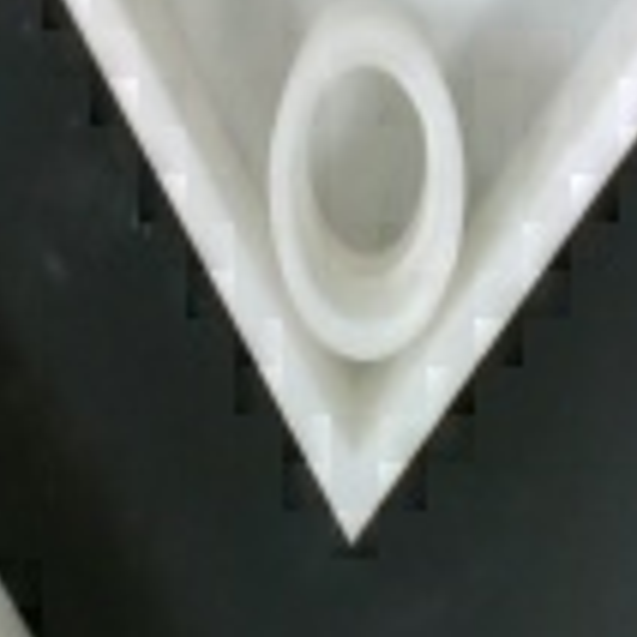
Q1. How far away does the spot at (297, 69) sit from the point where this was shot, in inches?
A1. 6.9 inches

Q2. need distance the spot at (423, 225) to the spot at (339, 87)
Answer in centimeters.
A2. 2.2 centimeters

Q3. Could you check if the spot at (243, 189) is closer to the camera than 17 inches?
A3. Yes

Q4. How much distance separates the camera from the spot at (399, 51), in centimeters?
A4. 18.0 centimeters

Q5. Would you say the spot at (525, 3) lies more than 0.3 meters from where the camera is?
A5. No

